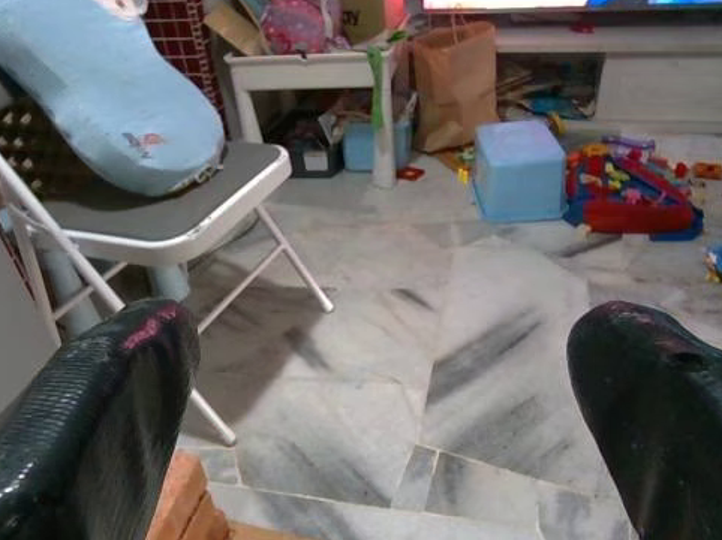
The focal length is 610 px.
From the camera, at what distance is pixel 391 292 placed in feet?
4.699

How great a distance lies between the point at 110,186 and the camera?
107.5cm

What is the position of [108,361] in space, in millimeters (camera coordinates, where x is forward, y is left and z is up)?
(71, 30, -11)

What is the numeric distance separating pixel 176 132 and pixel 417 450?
2.246 ft

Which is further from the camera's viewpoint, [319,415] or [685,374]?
[319,415]

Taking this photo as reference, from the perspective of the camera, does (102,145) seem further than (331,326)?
No

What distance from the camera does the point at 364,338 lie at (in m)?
1.301

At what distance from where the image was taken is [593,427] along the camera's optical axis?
9.6cm

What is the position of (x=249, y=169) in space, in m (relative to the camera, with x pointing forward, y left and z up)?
(1.083, 0.197, 0.176)

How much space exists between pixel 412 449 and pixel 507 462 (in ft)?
0.527

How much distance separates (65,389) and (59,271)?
45.90 inches

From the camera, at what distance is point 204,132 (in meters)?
1.078

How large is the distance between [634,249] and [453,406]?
27.59 inches

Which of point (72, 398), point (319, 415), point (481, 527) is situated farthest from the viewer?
point (319, 415)

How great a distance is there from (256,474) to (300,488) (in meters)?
0.083

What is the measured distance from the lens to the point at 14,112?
100.6 cm

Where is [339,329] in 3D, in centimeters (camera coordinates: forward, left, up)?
(133.4, 4.8, -13.2)

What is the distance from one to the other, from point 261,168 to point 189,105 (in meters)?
0.175

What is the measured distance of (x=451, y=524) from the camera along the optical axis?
0.936 metres

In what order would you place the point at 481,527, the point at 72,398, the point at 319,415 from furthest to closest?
the point at 319,415 → the point at 481,527 → the point at 72,398

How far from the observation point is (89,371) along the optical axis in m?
0.068

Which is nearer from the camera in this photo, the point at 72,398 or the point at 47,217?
the point at 72,398

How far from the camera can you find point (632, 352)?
0.279 feet
